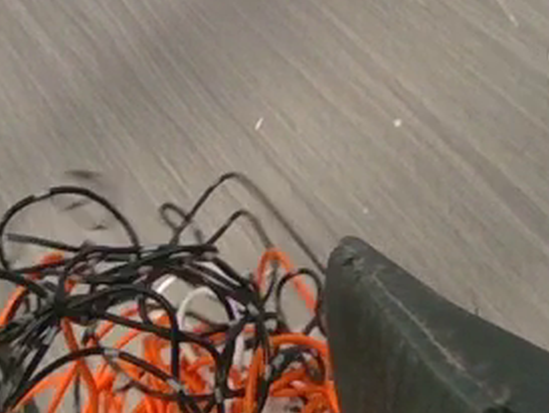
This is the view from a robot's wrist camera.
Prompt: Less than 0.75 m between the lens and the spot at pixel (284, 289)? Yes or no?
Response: Yes.

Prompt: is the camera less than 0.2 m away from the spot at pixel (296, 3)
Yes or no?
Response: No.

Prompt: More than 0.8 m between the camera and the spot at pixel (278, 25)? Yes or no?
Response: No.

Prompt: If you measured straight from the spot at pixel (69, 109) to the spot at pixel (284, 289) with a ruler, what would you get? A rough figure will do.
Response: 0.18 m.

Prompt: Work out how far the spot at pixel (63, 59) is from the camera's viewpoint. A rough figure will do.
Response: 0.51 m.

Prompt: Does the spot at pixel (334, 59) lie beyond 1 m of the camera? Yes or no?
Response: No.

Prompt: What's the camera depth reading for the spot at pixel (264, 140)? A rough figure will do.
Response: 0.43 m.

